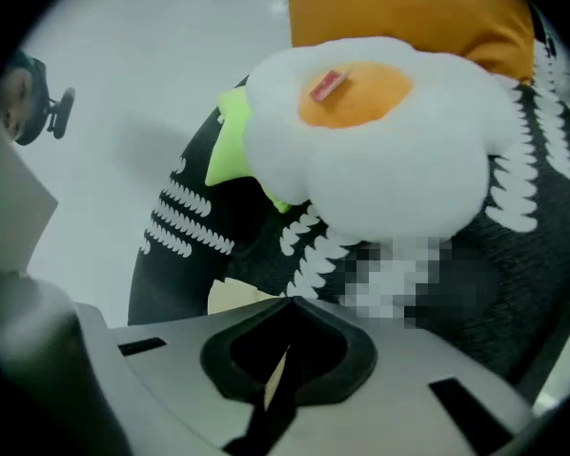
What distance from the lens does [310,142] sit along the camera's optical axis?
4.88 inches

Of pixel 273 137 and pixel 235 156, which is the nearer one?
pixel 273 137

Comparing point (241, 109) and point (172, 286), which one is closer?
point (241, 109)

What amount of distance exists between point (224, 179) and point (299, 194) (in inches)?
8.90

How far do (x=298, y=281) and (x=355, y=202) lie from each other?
0.099 m

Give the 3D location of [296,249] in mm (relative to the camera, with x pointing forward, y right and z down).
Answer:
(173, 14, 26)

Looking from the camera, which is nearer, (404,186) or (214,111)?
(404,186)

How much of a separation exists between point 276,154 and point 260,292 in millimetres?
193

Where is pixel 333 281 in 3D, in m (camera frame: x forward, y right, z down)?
(0.114, 0.041, 0.046)

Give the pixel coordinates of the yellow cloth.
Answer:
(275, 370)

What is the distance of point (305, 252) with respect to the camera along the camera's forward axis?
0.519 feet

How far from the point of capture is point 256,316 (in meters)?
0.076

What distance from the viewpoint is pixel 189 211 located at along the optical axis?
351mm

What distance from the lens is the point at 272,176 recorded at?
0.586 feet

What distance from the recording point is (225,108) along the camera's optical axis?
0.849ft

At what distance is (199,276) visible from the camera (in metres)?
0.391

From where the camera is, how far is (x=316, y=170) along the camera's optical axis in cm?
12.6

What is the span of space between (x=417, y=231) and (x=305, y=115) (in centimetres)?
14.5
